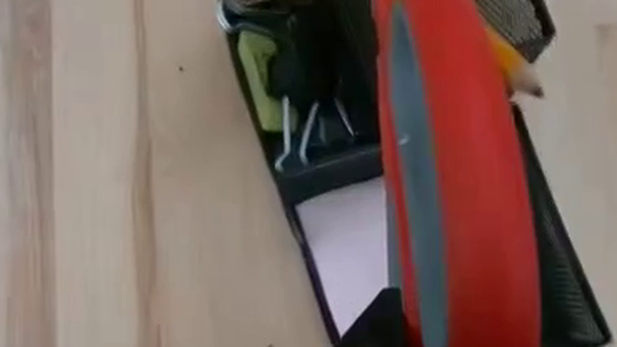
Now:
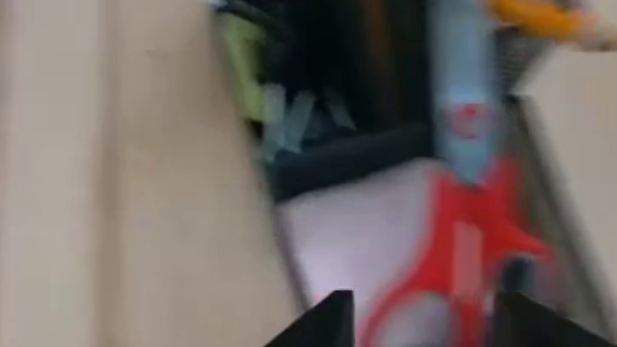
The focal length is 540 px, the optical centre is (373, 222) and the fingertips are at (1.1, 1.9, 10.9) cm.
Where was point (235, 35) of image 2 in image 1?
[249, 52]
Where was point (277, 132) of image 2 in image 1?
[288, 145]
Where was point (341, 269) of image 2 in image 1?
[353, 262]
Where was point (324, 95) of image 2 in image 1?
[333, 106]
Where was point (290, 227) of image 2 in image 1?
[306, 227]
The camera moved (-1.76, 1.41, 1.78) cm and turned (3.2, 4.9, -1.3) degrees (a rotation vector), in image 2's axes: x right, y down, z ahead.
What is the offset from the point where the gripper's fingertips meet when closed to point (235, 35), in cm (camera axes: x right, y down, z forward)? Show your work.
In image 1: (249, 52)
Lens distortion: small
Without the rotation = (249, 52) rotated by (-3.2, -4.9, 1.3) degrees = (205, 78)
Parallax in y = 78 - 35 = 43 px
Pixels from centre = 78 - 222 = -144 px
Depth = (focal length × move down - pixels from centre × move ahead) / parallax = (540 × 1.41 - (-144) × 1.78) / 43 = (761.4 - (-256.32)) / 43 = 1017.72 / 43 = 23.7 cm
Right of the camera = (x - centre x) × depth / focal length = (235 - 373) × 23.7 / 540 = -6.1 cm
Down from the camera = (y - centre y) × depth / focal length = (35 - 222) × 23.7 / 540 = -8.2 cm
Offset = (right, down, depth) - fingertips = (-6.1, -8.2, 23.7) - (1.1, 1.9, 10.9) = (-7.2, -10.1, 12.8) cm
Would closing now pinch that exact spot? no
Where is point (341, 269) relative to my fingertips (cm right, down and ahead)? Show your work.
In image 1: (353, 262)
Lens distortion: small
Without the rotation = (353, 262) rotated by (-3.2, -4.9, 1.3) degrees = (305, 292)
Parallax in x = 305 - 341 = -36 px
Pixels from centre = 305 - 373 = -68 px
Depth = (focal length × move right - pixels from centre × move ahead) / parallax = (540 × (-1.76) - (-68) × 1.78) / (-36) = (-950.4 - (-121.04)) / (-36) = -829.36 / (-36) = 23.0 cm
Right of the camera = (x - centre x) × depth / focal length = (341 - 373) × 23.0 / 540 = -1.4 cm
Down from the camera = (y - centre y) × depth / focal length = (269 - 222) × 23.0 / 540 = 2.0 cm
Offset = (right, down, depth) - fingertips = (-1.4, 2.0, 23.0) - (1.1, 1.9, 10.9) = (-2.5, 0.1, 12.1) cm
Would closing now pinch that exact spot? no
